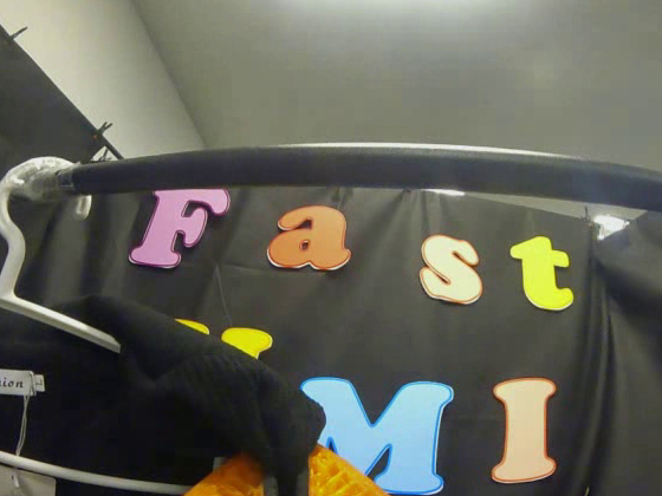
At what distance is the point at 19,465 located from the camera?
0.348 feet

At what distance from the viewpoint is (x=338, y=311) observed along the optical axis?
2.949 feet

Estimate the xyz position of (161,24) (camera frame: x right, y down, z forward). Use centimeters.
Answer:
(-100.0, -163.9, 182.8)

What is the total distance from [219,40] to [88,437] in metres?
2.48

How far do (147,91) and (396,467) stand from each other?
2.53 meters

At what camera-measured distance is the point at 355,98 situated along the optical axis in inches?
91.79

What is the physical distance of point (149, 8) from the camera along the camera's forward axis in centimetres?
170.4

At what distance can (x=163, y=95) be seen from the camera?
2206 millimetres

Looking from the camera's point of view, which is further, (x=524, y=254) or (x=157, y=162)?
(x=524, y=254)

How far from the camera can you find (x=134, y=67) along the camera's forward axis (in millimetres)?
1868

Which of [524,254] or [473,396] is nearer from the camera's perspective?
[473,396]

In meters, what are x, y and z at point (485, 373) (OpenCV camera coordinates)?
(0.365, 0.320, 0.786)

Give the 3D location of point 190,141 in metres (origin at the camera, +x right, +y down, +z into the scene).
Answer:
(-1.024, -0.930, 2.614)

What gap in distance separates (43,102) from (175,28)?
1.32 m

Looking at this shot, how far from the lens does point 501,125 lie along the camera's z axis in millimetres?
2274

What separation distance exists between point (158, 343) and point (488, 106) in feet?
8.40

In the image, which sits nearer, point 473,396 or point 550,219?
point 473,396

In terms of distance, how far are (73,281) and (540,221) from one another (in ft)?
4.76

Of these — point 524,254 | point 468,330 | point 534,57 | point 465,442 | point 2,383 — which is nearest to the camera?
point 2,383

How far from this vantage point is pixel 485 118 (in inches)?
89.13

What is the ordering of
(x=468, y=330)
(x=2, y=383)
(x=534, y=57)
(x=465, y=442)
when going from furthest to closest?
(x=534, y=57) > (x=468, y=330) > (x=465, y=442) > (x=2, y=383)

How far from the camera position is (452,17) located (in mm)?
1640

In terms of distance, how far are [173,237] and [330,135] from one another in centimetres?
191.0
